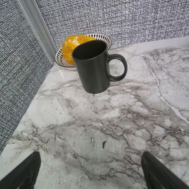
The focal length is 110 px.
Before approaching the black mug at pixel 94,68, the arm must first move 0.5 inches to the right and 1.4 inches up.
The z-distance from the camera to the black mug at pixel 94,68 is 9.0 inches.
